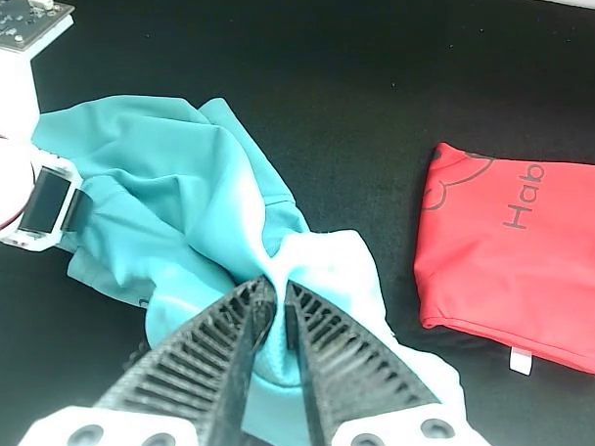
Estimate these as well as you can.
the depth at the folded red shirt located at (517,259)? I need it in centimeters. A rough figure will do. 30 cm
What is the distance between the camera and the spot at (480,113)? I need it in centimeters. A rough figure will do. 35 cm
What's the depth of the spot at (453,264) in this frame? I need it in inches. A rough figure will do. 12 in
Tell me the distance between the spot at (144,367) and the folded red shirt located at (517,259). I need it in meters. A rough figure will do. 0.28 m
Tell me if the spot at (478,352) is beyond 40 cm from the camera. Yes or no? no
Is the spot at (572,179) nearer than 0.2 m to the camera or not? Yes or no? no
